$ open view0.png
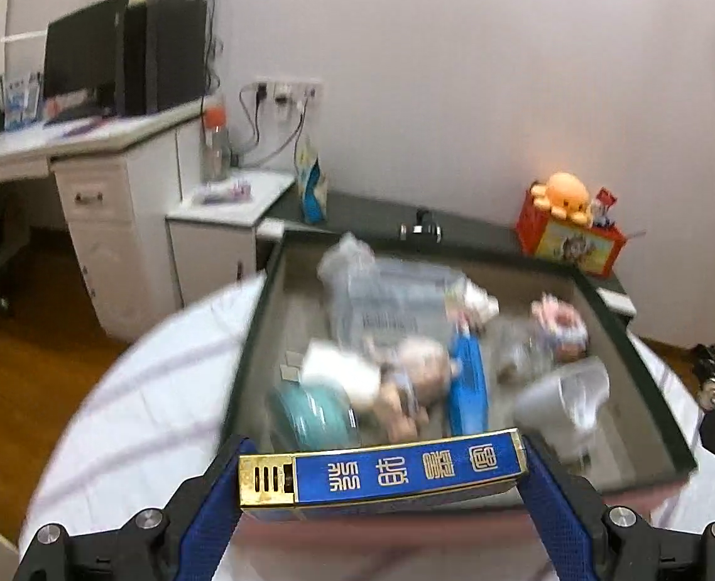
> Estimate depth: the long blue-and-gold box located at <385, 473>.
about 9.4 cm
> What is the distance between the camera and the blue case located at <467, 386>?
about 24.6 cm
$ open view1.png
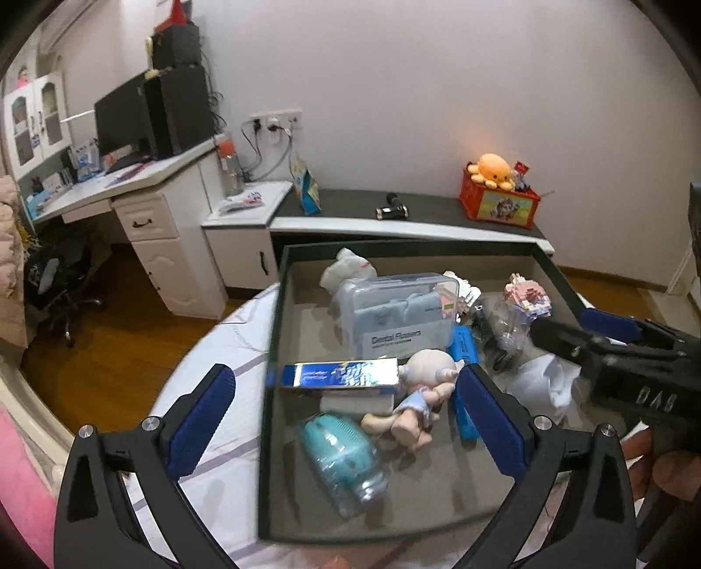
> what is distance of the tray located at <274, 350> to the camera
about 17.3 cm
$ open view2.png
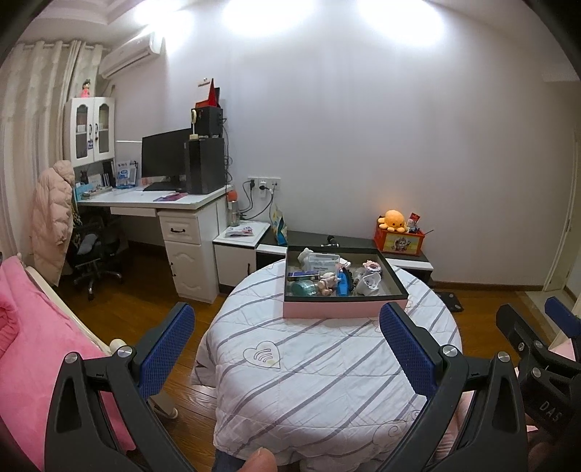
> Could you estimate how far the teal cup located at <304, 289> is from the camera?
about 47.0 cm
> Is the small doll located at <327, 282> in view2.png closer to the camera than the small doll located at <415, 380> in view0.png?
no
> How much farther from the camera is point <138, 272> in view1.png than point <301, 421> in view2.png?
119.9 cm
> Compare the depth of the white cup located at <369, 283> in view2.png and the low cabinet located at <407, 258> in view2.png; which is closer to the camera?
the white cup
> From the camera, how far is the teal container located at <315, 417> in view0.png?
about 18.1 cm
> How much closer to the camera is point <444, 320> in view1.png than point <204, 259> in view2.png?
115.5 cm
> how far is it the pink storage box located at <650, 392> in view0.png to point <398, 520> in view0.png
about 20.6 cm
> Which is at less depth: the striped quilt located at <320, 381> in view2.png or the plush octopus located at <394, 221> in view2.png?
the striped quilt
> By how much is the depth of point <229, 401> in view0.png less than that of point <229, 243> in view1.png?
84.9 cm
